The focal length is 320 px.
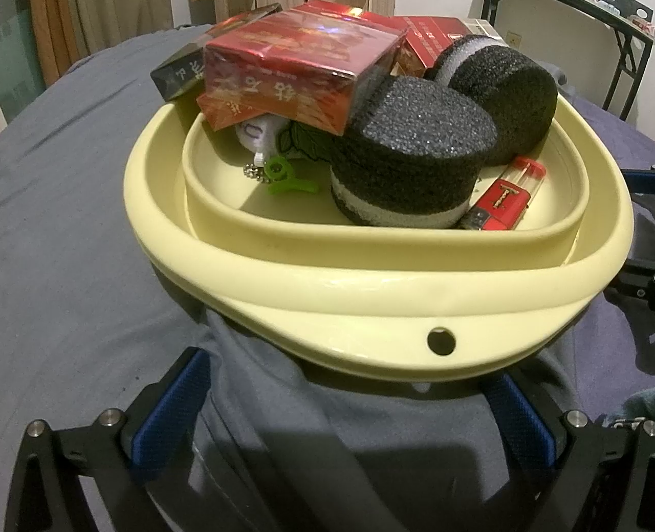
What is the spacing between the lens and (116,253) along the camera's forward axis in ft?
0.453

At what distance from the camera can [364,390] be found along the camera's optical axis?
97 mm

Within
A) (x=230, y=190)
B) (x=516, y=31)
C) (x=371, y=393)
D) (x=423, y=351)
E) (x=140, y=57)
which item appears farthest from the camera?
(x=516, y=31)

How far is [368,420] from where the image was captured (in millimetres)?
93

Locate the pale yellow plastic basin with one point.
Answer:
(357, 293)

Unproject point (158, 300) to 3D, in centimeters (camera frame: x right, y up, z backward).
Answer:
(-7.6, -1.6, -12.4)

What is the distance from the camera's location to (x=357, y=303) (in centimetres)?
7.2

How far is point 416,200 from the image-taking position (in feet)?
0.331

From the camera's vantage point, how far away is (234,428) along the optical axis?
0.088 metres

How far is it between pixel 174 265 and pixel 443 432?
3.95 inches

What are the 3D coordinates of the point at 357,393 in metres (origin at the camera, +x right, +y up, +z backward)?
(0.010, -0.042, -0.096)

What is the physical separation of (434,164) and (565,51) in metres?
2.244

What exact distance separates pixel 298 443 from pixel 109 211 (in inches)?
6.66

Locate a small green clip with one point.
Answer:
(285,177)

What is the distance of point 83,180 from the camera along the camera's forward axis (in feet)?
0.561

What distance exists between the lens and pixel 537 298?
6.9 centimetres

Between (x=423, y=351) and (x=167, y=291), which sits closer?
(x=423, y=351)

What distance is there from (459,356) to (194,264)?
2.85 inches

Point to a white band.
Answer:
(411, 217)

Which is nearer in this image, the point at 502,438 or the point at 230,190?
the point at 502,438
